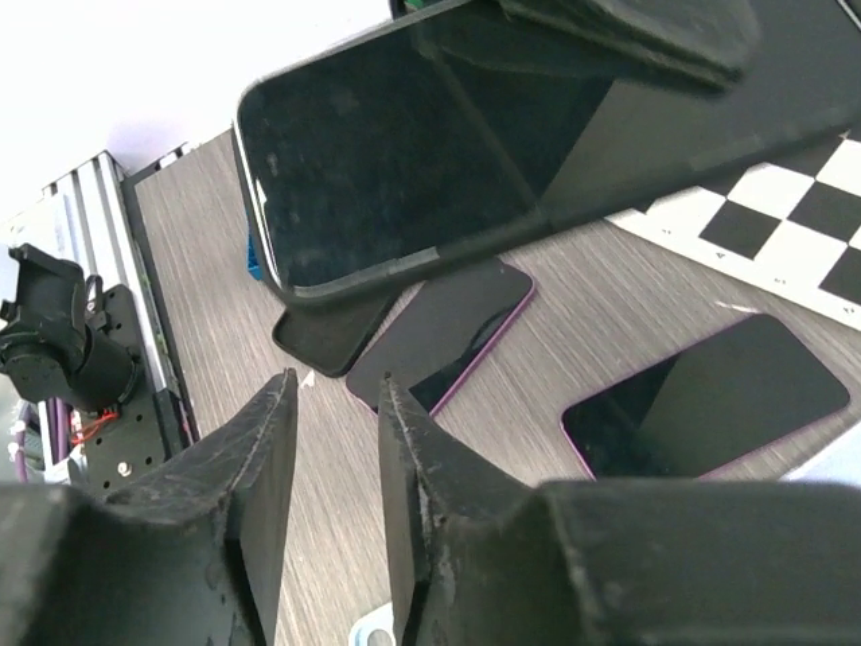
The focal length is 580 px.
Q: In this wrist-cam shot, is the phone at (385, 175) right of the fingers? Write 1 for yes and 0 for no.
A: 1
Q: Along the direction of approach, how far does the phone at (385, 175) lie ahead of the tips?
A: Roughly 4.0 cm.
